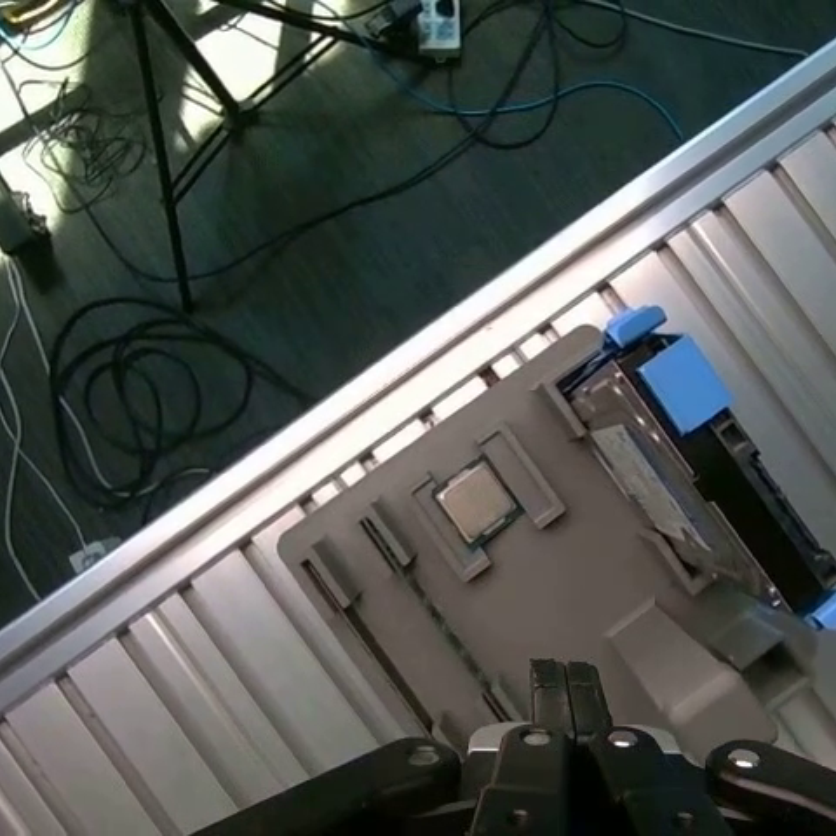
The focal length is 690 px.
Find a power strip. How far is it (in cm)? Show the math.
Position in the image: (443, 35)
Opposite edges: (417, 30), (460, 30)
Size in the image = 460 − 417 = 43 px
Physical size ≈ 7.7 cm
Depth = focal length × physical size ÷ size in the image = 690 × 7.7 ÷ 43 = 123.6 cm
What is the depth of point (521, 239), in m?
1.222
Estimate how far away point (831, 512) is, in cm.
38.0
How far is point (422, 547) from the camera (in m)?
0.364
